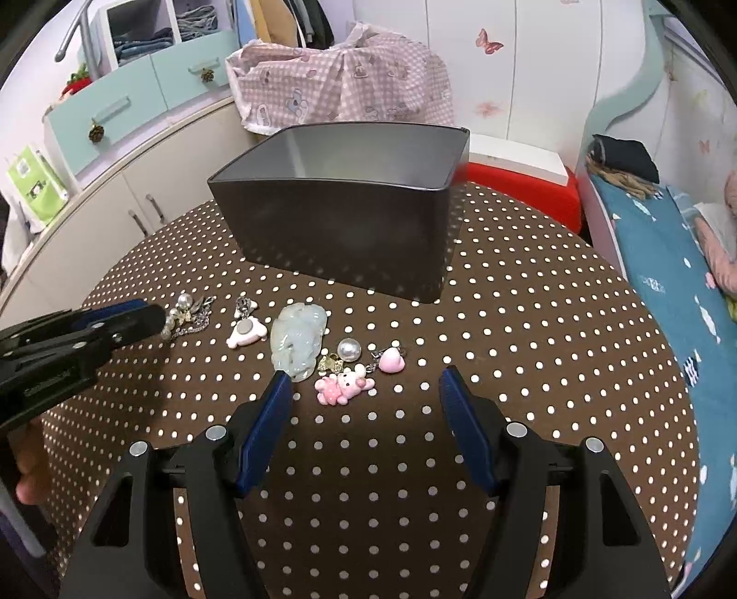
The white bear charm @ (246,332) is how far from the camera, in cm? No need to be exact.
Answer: 15
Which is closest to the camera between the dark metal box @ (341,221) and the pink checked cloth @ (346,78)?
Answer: dark metal box
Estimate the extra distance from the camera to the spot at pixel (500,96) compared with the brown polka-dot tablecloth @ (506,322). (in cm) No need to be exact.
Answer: 79
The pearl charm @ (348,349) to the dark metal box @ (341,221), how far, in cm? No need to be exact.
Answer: 6
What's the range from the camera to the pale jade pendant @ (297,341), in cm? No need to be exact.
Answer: 14
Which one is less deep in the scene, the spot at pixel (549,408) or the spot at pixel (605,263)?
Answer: spot at pixel (549,408)
